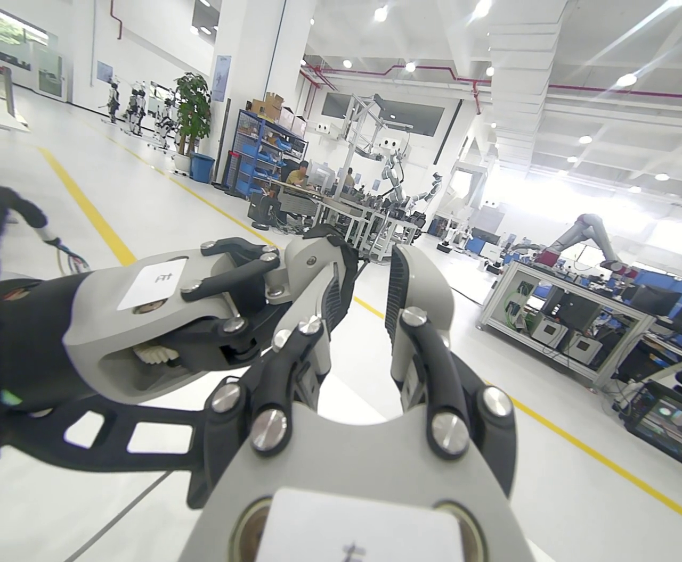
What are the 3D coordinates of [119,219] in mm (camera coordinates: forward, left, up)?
(2198, 2246, 402)

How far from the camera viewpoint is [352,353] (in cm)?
170.4

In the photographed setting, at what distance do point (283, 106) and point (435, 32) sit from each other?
132.25 inches

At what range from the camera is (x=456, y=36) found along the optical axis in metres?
4.339

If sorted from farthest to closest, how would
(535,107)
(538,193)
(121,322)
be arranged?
(538,193)
(535,107)
(121,322)

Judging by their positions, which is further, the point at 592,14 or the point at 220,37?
the point at 220,37

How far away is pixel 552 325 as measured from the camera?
2.552 m

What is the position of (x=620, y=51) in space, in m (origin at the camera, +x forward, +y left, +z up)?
(3.580, -3.969, 3.231)

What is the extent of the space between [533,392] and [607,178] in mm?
6394

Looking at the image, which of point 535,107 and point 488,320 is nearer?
point 488,320

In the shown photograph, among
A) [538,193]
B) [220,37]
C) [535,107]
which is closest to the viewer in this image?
[220,37]

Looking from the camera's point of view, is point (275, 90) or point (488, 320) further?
point (275, 90)

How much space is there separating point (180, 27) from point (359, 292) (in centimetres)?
808.9

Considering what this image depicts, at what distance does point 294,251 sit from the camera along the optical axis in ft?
0.370

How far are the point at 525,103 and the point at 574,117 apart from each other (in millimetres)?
1189

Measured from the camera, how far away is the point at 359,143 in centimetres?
468.8

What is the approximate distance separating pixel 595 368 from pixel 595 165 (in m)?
5.638

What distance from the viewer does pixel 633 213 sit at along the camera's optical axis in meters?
5.218

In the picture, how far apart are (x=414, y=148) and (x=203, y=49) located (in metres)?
6.040

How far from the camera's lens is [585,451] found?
62.38 inches

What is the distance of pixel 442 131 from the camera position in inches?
248.48

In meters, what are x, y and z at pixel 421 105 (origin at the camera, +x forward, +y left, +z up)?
(6.459, -1.633, 4.302)

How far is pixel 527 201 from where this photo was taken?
627.4 cm
